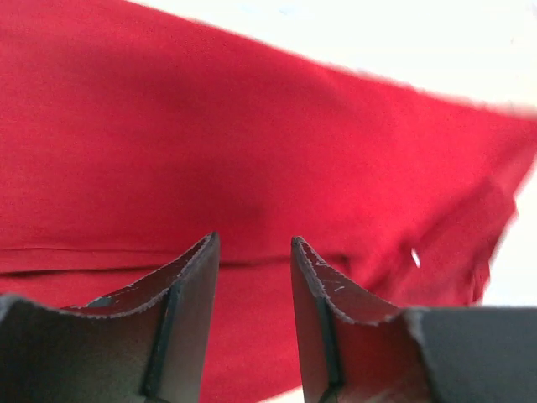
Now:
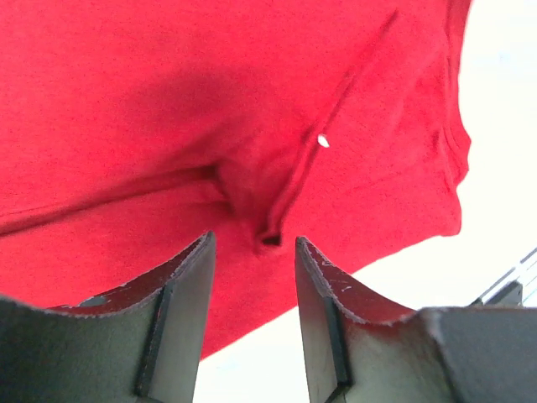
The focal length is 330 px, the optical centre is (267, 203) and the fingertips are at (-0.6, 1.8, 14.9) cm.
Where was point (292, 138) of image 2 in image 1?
[394, 246]
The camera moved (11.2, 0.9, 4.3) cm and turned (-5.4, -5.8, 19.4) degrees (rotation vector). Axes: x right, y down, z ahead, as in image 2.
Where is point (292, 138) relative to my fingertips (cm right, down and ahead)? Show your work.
In image 1: (394, 246)
Lens distortion: small
Without the rotation = (394, 246) rotated by (5.4, 5.8, -19.4) degrees = (435, 164)
Shift in x = 435 − 292 = 143 px
Pixels from centre = 435 − 267 = 168 px
Depth = (focal length × move right − pixels from centre × move ahead) ÷ shift = (330 × 11.2 − 168 × 4.3) ÷ 143 = (3696 − 722.4) ÷ 143 = 2973.6 ÷ 143 = 20.8 cm
Right of the camera = (x − centre x) × depth ÷ focal length = (292 − 267) × 20.8 ÷ 330 = 1.6 cm
Down from the camera = (y − centre y) × depth ÷ focal length = (138 − 203) × 20.8 ÷ 330 = -4.1 cm
From the fingertips = (right, down, depth) − fingertips = (1.6, -4.1, 20.8) − (-0.6, 1.8, 14.9) = (2.2, -5.9, 5.9) cm
Between the fingers? no
